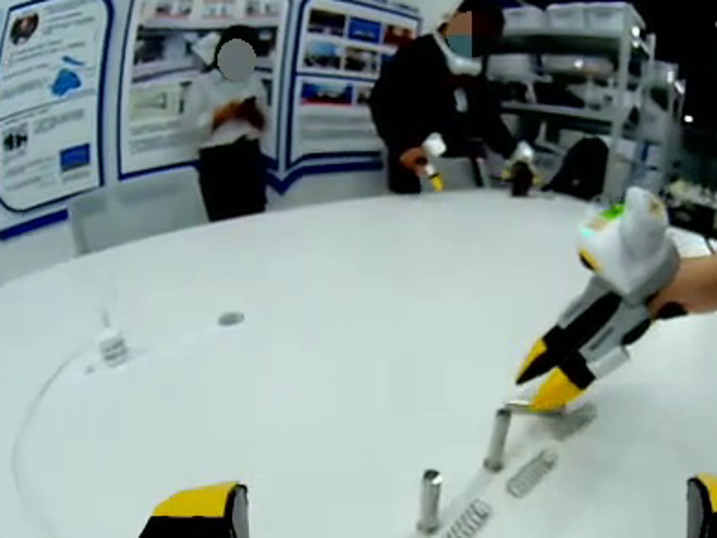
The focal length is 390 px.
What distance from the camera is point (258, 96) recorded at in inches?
80.61

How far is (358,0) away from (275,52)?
0.68 m

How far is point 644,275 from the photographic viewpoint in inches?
9.14

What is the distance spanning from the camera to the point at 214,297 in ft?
1.90

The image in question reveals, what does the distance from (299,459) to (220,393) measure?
0.409ft

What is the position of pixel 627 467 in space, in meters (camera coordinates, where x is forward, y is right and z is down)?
(0.238, 0.218, 0.168)

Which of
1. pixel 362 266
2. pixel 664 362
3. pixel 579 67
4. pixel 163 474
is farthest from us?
pixel 579 67

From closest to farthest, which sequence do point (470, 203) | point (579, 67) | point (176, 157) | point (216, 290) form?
point (216, 290) < point (470, 203) < point (176, 157) < point (579, 67)

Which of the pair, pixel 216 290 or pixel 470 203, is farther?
pixel 470 203

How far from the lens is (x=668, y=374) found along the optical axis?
0.35 metres

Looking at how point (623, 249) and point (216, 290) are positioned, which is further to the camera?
point (216, 290)

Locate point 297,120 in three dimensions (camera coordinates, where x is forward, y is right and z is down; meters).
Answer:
(2.247, -0.405, -0.891)

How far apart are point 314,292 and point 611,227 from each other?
1.429 ft

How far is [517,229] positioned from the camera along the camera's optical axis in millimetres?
991

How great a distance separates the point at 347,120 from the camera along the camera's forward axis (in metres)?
2.44

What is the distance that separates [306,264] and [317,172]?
1848 mm

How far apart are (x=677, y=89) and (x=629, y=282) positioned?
11.886ft

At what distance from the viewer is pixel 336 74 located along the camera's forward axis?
2271 mm

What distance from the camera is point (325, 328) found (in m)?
0.49

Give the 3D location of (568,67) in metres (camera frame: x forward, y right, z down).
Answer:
(2.945, 1.827, -1.984)

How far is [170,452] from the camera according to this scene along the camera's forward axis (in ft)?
0.95

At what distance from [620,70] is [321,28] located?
1758 millimetres

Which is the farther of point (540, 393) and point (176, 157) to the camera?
point (176, 157)
